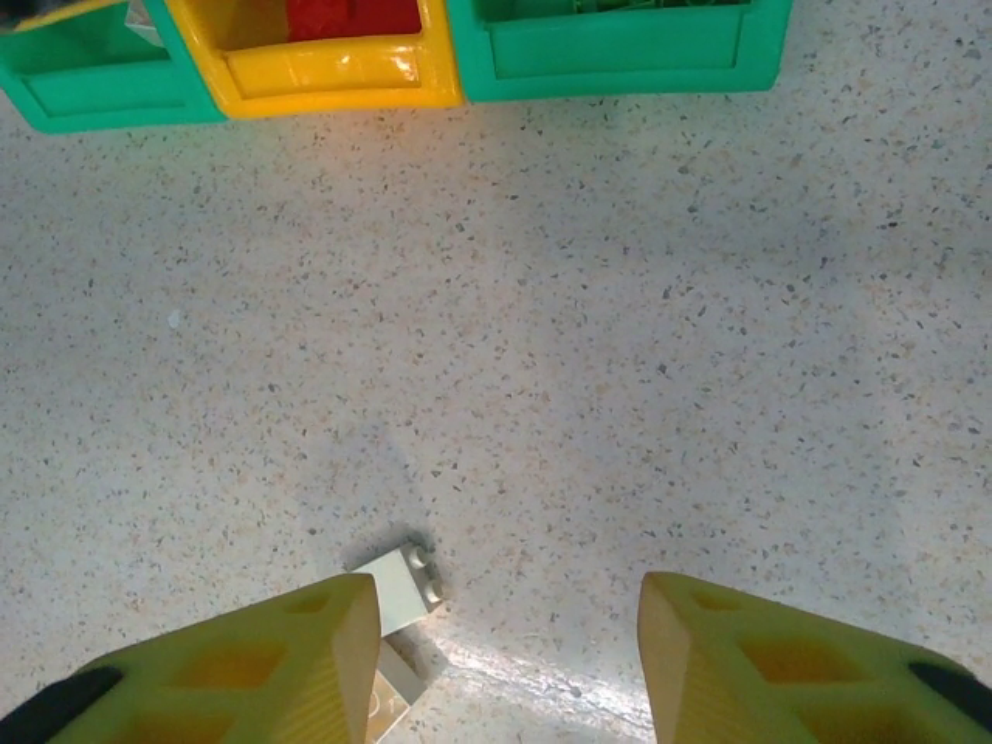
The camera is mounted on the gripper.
- How much lateral travel brings the tool tip in line with the yellow bin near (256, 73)? [metres] Tell me briefly.
- For the yellow bin: 0.109 m left.
- How far ahead along the tool axis is the yellow bin from the TCP? [metres] Tell me briefly.
- Looks like 0.229 m.
